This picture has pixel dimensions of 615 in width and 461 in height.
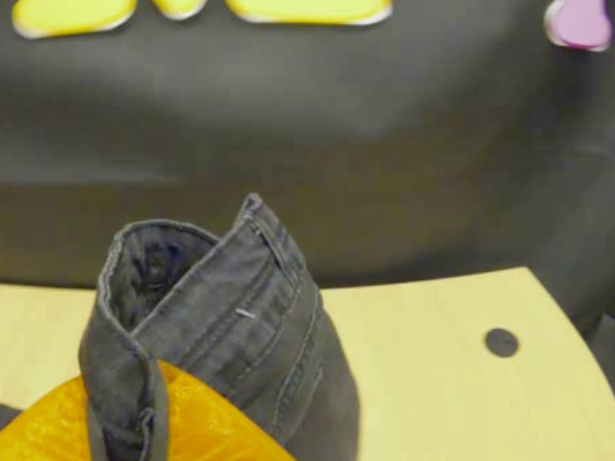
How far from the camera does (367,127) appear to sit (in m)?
0.437

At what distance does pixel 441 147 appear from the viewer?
0.489 meters

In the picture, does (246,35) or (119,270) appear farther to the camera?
(246,35)

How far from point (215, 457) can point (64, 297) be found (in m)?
0.486

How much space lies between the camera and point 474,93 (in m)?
0.457

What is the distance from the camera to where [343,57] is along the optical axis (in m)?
0.388

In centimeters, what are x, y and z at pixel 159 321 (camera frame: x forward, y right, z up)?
(14.3, -5.0, -3.7)

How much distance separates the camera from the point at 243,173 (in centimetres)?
43.3

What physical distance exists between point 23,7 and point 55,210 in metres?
0.251

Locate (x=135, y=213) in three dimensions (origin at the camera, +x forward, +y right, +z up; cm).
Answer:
(43.6, -18.3, 2.0)

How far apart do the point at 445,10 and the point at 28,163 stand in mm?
479

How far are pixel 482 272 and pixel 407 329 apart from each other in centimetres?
20.4

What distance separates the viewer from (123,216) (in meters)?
0.434

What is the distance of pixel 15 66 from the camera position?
1.006 feet

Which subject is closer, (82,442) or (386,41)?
(82,442)

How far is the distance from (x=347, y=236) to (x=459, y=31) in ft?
0.985

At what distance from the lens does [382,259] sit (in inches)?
23.15

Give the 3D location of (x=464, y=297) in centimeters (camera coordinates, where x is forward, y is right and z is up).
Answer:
(59.6, 23.7, -10.8)

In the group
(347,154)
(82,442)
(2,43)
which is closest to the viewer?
(82,442)

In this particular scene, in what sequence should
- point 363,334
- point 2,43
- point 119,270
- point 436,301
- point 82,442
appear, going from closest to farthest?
1. point 82,442
2. point 119,270
3. point 2,43
4. point 363,334
5. point 436,301

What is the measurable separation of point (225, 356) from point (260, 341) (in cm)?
1.6

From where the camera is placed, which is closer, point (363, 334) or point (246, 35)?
point (246, 35)

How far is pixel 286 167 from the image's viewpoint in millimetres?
443
